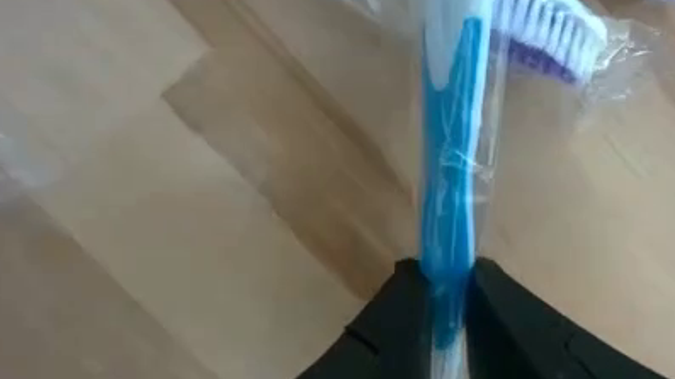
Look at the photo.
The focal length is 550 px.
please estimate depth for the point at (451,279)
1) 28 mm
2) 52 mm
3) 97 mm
3
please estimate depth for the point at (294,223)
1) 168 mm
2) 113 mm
2
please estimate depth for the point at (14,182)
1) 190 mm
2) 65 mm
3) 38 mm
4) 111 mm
4
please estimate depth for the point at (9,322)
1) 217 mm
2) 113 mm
2
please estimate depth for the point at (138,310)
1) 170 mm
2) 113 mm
2
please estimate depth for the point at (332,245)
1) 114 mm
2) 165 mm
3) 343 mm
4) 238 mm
1
